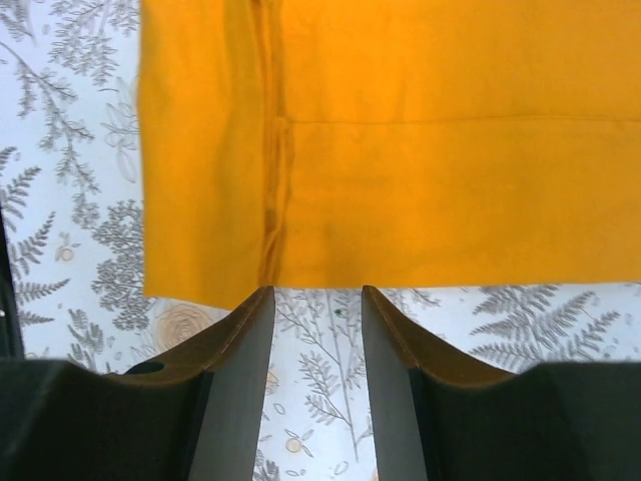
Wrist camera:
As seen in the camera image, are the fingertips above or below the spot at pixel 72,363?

Above.

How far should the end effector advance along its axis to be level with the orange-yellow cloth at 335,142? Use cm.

11.1 centimetres.

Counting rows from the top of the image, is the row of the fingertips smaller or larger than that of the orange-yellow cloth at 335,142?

Larger.

